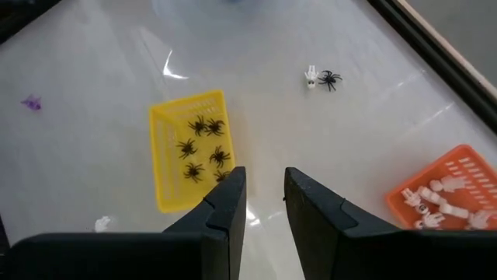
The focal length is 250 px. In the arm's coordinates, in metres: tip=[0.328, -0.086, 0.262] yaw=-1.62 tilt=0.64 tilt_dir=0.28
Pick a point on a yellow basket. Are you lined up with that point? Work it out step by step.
Yellow basket: pixel (165, 116)
Spot straight below the gripper: (297, 195)
Gap right in the image ≈ -0.188 m
Gap up in the image ≈ 0.114 m
Image right, in the arm's axes = (cos(yaw), sin(yaw)) = (cos(-1.62), sin(-1.62)) = (-0.049, -0.999)
Image up, in the arm's axes = (-sin(yaw), cos(yaw)) = (0.999, -0.049)
Move = gap right × image right + gap up × image up = -0.188 × (-0.049, -0.999) + 0.114 × (0.999, -0.049) = (0.123, 0.182) m
Goal = tip + move = (0.328, -0.086) + (0.123, 0.182) = (0.451, 0.096) m
Distance to move = √(0.123² + 0.182²) = 0.220 m
Lined up (within 0.02 m)? 0.220 ≥ 0.02, so no
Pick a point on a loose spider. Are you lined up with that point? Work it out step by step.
Loose spider: pixel (328, 78)
Spot straight below the gripper: (297, 195)
Gap right in the image ≈ 0.055 m
Gap up in the image ≈ 0.169 m
Image right, in the arm's axes = (cos(yaw), sin(yaw)) = (cos(-1.62), sin(-1.62)) = (-0.049, -0.999)
Image up, in the arm's axes = (-sin(yaw), cos(yaw)) = (0.999, -0.049)
Move = gap right × image right + gap up × image up = 0.055 × (-0.049, -0.999) + 0.169 × (0.999, -0.049) = (0.166, -0.063) m
Goal = tip + move = (0.328, -0.086) + (0.166, -0.063) = (0.494, -0.149) m
Distance to move = √(0.166² + (-0.063)²) = 0.178 m
Lined up (within 0.02 m)? 0.178 ≥ 0.02, so no
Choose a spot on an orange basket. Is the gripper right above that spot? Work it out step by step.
Orange basket: pixel (458, 165)
Spot straight below the gripper: (297, 195)
Gap right in the image ≈ 0.196 m
Gap up in the image ≈ 0.034 m
Image right, in the arm's axes = (cos(yaw), sin(yaw)) = (cos(-1.62), sin(-1.62)) = (-0.049, -0.999)
Image up, in the arm's axes = (-sin(yaw), cos(yaw)) = (0.999, -0.049)
Move = gap right × image right + gap up × image up = 0.196 × (-0.049, -0.999) + 0.034 × (0.999, -0.049) = (0.024, -0.197) m
Goal = tip + move = (0.328, -0.086) + (0.024, -0.197) = (0.352, -0.283) m
Distance to move = √(0.024² + (-0.197)²) = 0.198 m
Lined up (within 0.02 m)? 0.198 ≥ 0.02, so no
